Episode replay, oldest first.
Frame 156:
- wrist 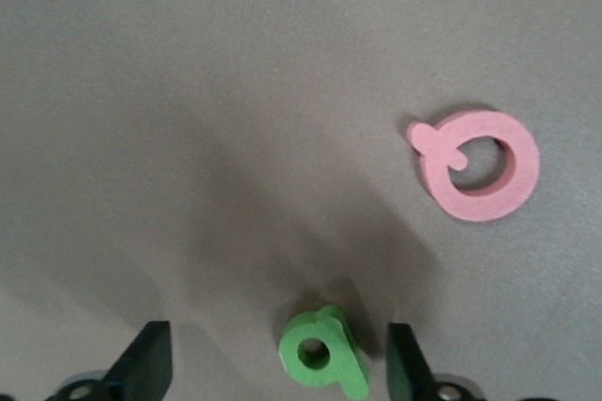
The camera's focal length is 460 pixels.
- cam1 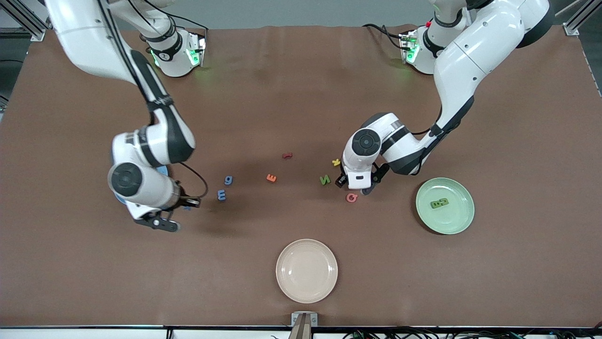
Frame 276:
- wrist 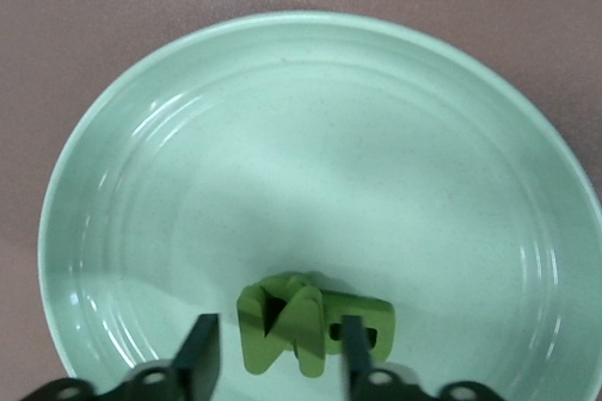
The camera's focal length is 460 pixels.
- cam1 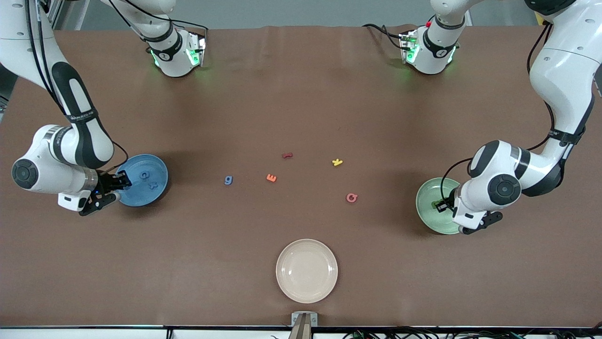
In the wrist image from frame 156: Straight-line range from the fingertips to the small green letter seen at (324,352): 18 millimeters.
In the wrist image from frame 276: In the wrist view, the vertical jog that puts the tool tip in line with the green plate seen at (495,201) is 56 millimeters up.
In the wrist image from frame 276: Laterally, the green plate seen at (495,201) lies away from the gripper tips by 75 millimeters to the right.
